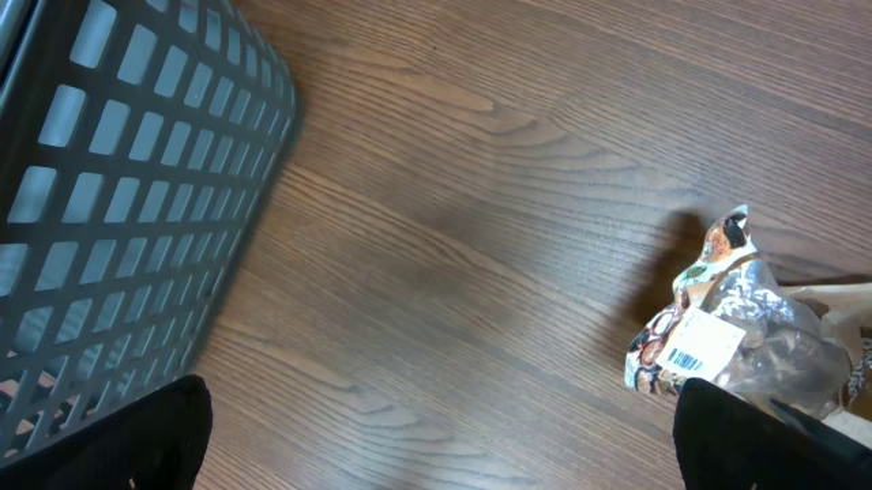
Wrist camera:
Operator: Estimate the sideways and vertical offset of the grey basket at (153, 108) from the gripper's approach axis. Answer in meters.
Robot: Left 0.15 meters, then up 0.04 meters.
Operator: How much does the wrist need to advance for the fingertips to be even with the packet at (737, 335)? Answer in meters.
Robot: ~0.18 meters.
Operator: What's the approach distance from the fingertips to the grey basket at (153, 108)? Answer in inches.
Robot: ~7 inches.
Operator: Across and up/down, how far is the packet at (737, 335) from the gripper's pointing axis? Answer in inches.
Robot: Right 8 inches, then down 5 inches.
